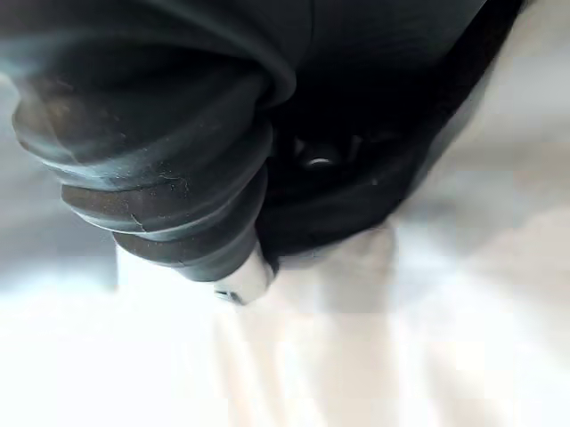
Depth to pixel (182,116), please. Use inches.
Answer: 1.7 in
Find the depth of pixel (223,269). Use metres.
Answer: 0.071 m
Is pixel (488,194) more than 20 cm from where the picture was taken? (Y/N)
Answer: N
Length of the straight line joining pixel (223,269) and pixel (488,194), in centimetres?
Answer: 9.0 cm
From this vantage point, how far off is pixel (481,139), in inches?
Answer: 3.7 in
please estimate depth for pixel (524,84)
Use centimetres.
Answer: 8.7 cm
